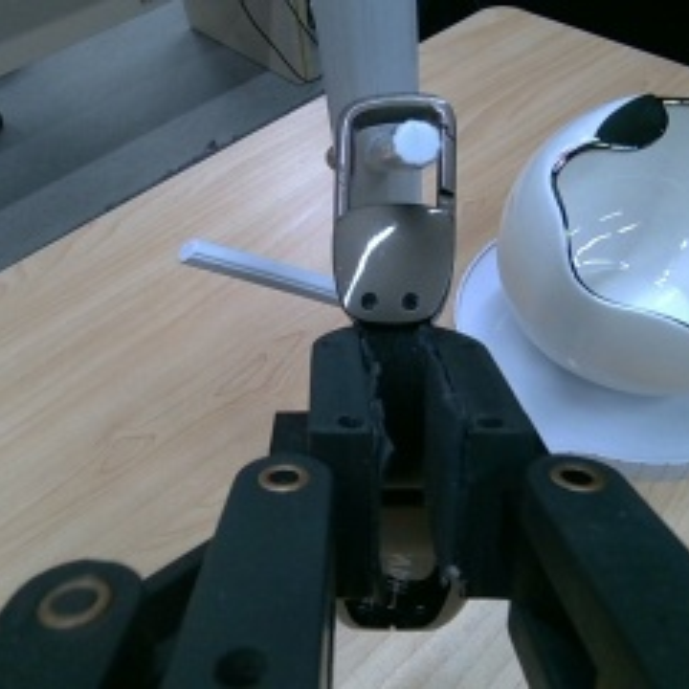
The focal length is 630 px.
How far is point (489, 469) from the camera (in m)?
0.078
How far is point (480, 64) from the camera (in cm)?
51.3
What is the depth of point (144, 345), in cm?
36.2
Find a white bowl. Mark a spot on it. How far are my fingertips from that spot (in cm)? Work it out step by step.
Where the fingertips would meet: at (383, 386), depth ≈ 11.4 cm
White bowl: at (667, 228), depth ≈ 31.2 cm
Ahead = object depth - fingertip depth = 31.2 - 11.4 = 19.8 cm
Right of the fingertips ≈ 16.0 cm
Down from the fingertips ≈ -6.6 cm
Straight-line distance = √(ahead² + right² + down²) = √(19.8² + 16.0² + (-6.6)²) = 26.3 cm
